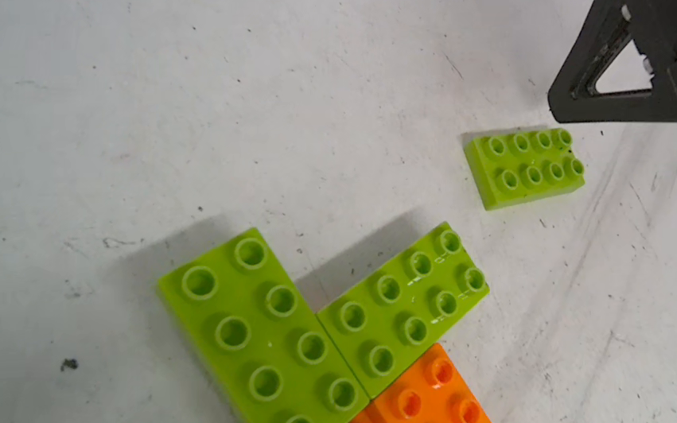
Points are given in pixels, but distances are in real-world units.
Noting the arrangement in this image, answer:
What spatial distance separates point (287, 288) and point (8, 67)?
10.4 centimetres

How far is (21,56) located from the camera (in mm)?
188

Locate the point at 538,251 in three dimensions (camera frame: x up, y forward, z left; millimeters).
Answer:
(-18, 241, -96)

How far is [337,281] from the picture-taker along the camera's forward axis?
0.654 feet

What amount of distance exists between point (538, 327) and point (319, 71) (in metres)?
0.140

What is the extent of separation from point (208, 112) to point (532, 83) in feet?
0.565

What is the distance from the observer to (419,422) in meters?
0.172

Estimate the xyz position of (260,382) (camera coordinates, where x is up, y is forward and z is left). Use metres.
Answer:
(-0.045, 0.158, 0.020)

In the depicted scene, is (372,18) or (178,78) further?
(372,18)

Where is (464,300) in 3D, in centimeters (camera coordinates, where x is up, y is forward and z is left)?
(-3.1, 19.2, -4.7)

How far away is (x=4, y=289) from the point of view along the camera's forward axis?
164mm

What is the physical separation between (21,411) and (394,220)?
0.127m

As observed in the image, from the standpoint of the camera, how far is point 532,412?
0.685ft

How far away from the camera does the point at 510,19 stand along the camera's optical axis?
0.958 feet

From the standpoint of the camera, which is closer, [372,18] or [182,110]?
[182,110]

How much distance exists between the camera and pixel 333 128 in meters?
0.222

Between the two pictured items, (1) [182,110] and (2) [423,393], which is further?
(1) [182,110]

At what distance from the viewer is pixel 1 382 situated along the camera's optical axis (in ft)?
0.513

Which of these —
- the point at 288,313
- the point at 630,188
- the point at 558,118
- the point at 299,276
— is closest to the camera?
the point at 288,313

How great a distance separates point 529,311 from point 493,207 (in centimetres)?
4.6

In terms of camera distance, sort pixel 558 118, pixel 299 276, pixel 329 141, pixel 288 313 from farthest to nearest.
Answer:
pixel 558 118
pixel 329 141
pixel 299 276
pixel 288 313

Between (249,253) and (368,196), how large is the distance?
0.208ft

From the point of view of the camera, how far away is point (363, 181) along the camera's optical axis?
0.218 meters
